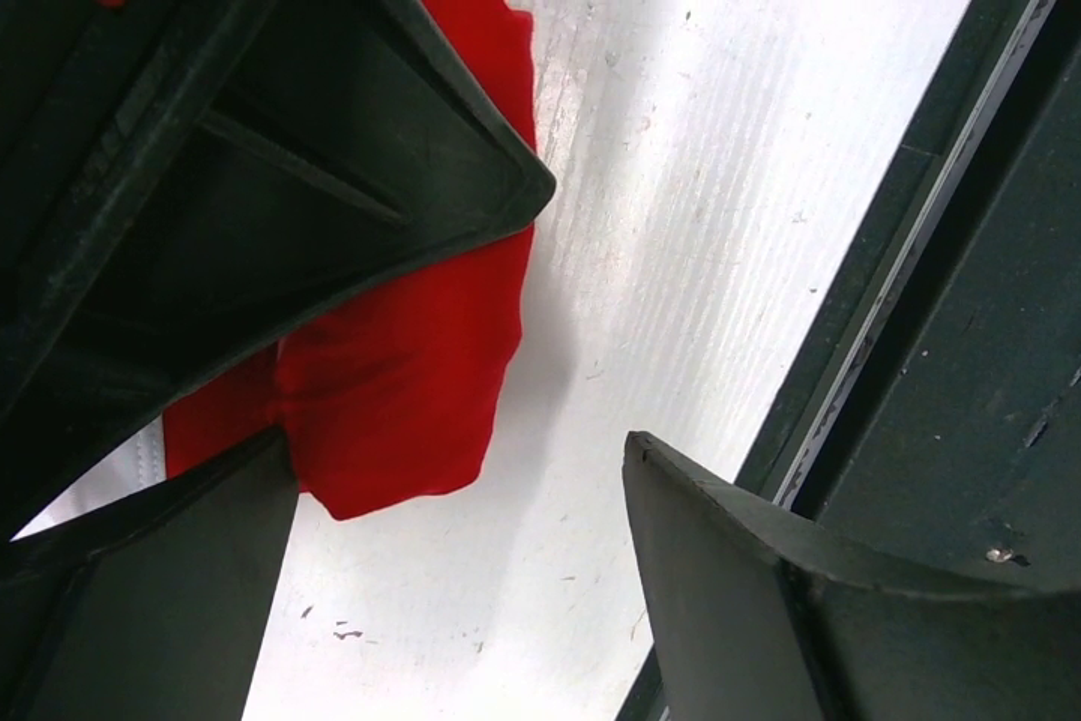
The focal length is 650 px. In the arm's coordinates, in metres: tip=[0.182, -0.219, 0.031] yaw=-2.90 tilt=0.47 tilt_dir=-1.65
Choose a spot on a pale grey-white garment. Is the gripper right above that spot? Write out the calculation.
Pale grey-white garment: at (128, 472)
Spot straight below the gripper: (459, 442)
Offset right in the picture: about -0.083 m
Offset up in the picture: about -0.017 m
Picture right, in the arm's axes = (cos(yaw), sin(yaw)) = (cos(-2.90), sin(-2.90)) = (-0.971, -0.239)
Picture up, in the arm's axes = (-sin(yaw), cos(yaw)) = (0.239, -0.971)
Move = offset right * picture right + offset up * picture up = -0.083 * (-0.971, -0.239) + (-0.017) * (0.239, -0.971) = (0.077, 0.036) m
New position = tip + move = (0.182, -0.219) + (0.077, 0.036) = (0.259, -0.183) m
Length of the move = sqrt(0.077^2 + 0.036^2) = 0.085 m
Lined up (within 0.02 m)? 0.085 >= 0.02, so no
